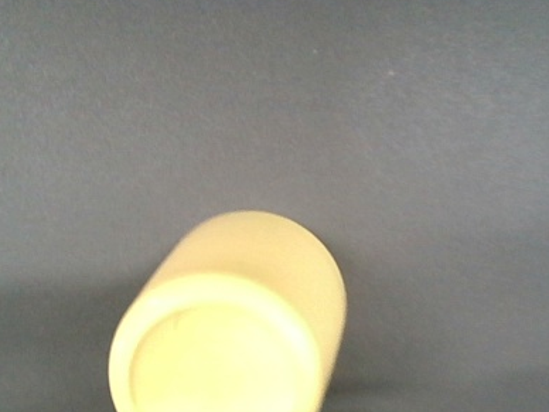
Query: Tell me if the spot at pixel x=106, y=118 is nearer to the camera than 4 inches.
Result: Nope.
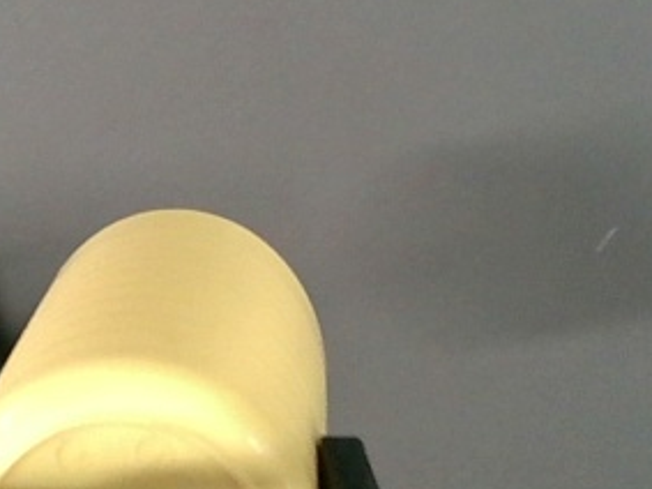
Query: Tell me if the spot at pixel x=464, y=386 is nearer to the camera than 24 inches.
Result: Yep.
